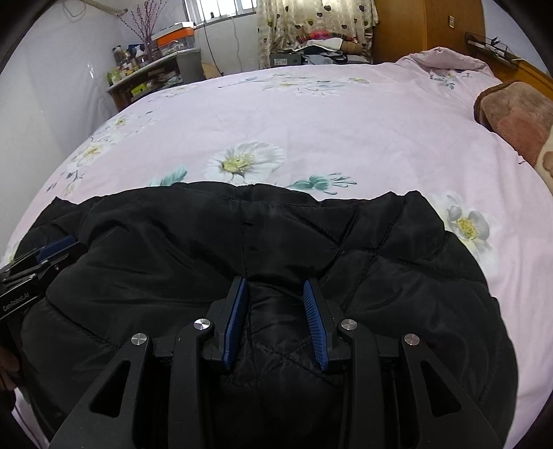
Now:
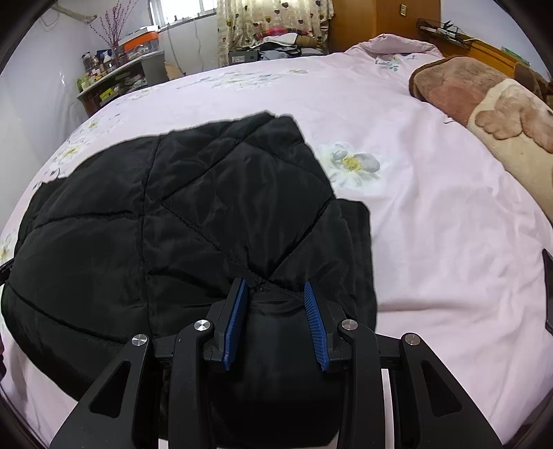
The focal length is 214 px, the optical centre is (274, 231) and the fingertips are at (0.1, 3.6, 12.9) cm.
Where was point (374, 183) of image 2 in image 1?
[488, 256]
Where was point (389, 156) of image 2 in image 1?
[495, 217]
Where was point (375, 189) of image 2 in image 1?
[491, 265]
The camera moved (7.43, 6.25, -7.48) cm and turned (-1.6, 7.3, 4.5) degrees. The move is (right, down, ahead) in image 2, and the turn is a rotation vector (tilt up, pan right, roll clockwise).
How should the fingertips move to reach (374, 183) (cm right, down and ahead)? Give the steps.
Match in image 1: (488, 256)
Lens distortion: too large to triangulate
Depth ≈ 22.1 cm
Right of the camera ≈ 11.5 cm
Down from the camera ≈ -5.5 cm
From the fingertips = (right, down, depth) − fingertips = (11.5, -5.5, 22.1) − (0.1, 3.6, 12.9) = (11.4, -9.1, 9.2) cm
Between the fingers? no
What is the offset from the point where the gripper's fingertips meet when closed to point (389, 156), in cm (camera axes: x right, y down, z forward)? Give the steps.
Match in image 1: (495, 217)
Lens distortion: too large to triangulate
Depth ≈ 24.9 cm
Right of the camera ≈ 15.8 cm
Down from the camera ≈ -10.3 cm
From the fingertips = (right, down, depth) − fingertips = (15.8, -10.3, 24.9) − (0.1, 3.6, 12.9) = (15.7, -13.9, 12.0) cm
Between the fingers? no
